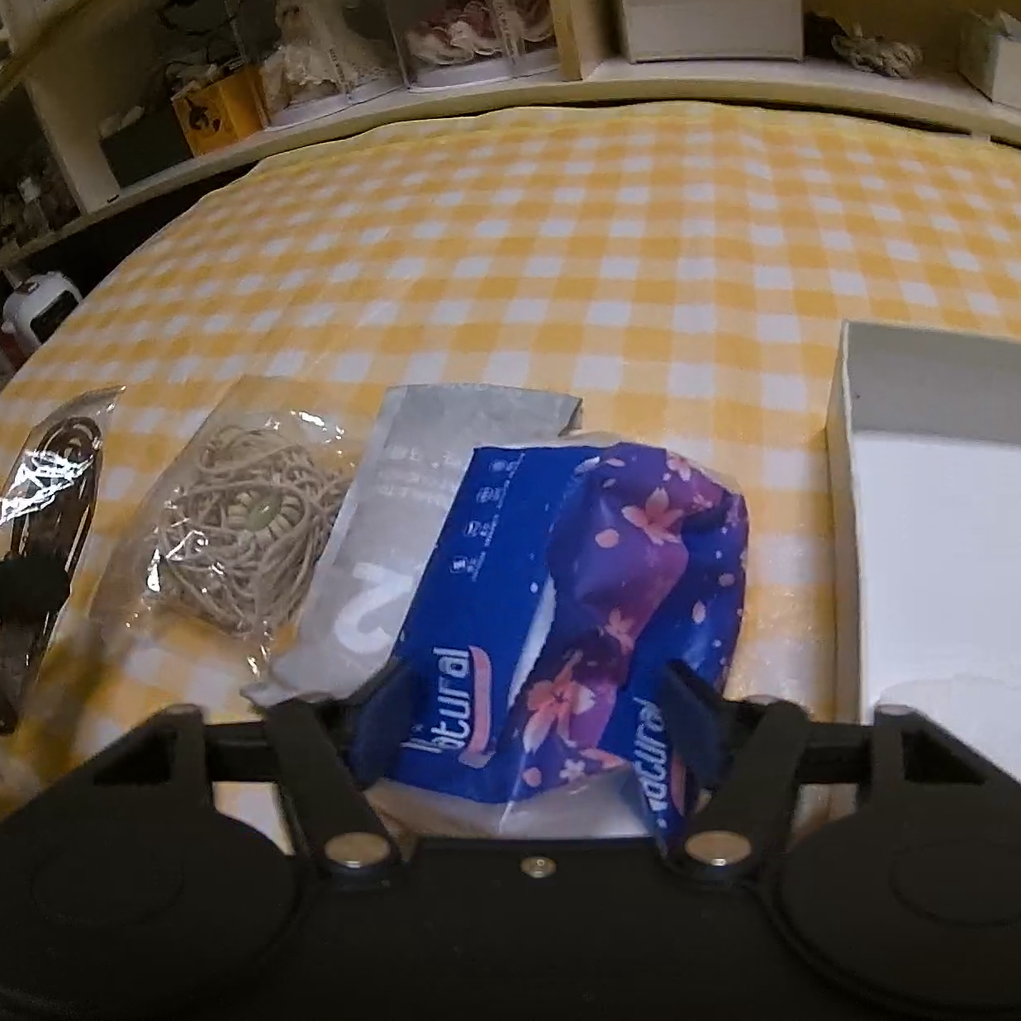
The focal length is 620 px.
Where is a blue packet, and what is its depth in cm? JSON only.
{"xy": [623, 545], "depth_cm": 13.6}
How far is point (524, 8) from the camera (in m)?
0.421
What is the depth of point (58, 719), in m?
0.189
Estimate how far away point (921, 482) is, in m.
0.196
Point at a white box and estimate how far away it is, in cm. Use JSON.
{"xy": [1013, 486], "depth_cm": 18.5}
